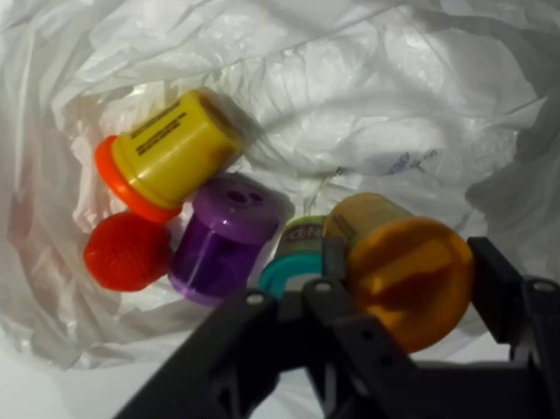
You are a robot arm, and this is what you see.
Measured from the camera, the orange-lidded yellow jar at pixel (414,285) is 152 millimeters away.
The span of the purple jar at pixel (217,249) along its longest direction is 71 millimeters.
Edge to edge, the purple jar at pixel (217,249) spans 42 millimeters.
